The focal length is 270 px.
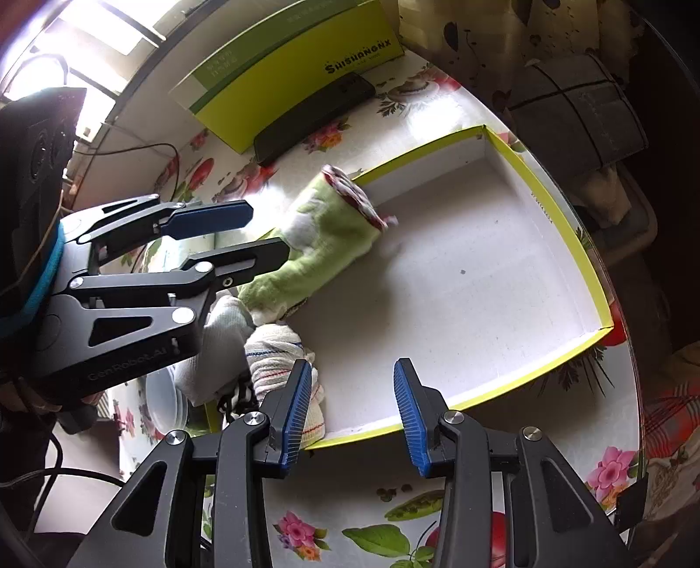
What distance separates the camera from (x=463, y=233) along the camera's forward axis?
0.163 metres

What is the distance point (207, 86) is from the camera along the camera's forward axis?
8.31 inches

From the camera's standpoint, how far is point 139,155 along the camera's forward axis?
0.390 m

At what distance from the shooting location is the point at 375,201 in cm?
19.2

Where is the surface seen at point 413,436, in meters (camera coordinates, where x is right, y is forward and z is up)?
(0.021, 0.079, -0.047)

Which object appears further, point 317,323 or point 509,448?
point 317,323

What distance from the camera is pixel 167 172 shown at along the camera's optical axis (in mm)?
457

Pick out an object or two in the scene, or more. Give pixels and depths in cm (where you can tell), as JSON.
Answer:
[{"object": "yellow-green lid box", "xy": [285, 65]}, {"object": "white rabbit", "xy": [299, 230], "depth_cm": 15.8}, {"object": "black case", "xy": [315, 113], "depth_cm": 25.9}, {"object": "striped cloth", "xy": [275, 354], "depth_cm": 15.5}]

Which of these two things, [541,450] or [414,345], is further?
[414,345]

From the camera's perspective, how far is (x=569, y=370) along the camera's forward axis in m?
0.118

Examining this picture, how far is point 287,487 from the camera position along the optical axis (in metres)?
0.178

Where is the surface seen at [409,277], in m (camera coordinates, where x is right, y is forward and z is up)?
(0.039, 0.173, 0.013)

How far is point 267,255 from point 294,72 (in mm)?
278

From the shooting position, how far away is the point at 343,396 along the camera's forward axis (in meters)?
0.174

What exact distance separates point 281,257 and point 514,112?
46.4 cm

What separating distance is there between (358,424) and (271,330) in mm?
84

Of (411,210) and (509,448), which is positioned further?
(411,210)

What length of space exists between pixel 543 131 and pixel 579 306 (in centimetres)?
38.8
